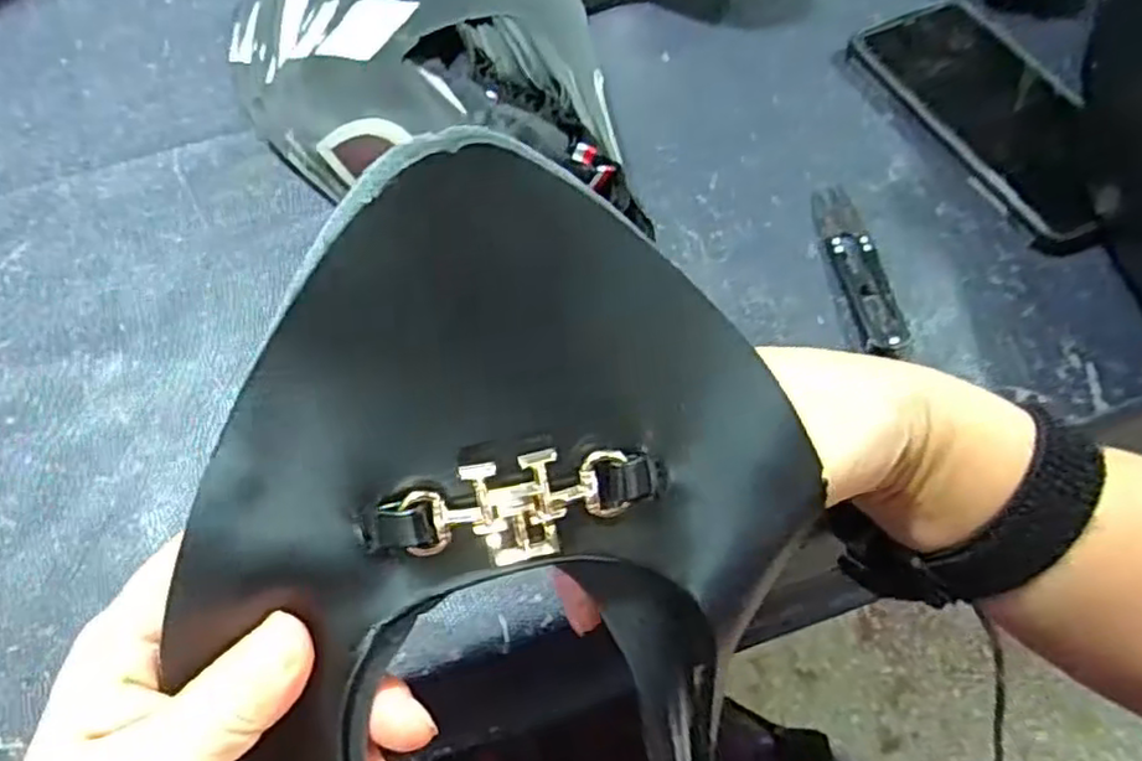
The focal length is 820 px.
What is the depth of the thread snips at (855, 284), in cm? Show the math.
Endpoints: (824, 189), (891, 357)
Actual span ~ 8.7 cm
Span in pixels = sqrt((891 - 824)**2 + (357 - 189)**2) = 181 px
Depth = focal length * actual span / span in pixels = 820 * 8.7 / 181 = 39.4 cm
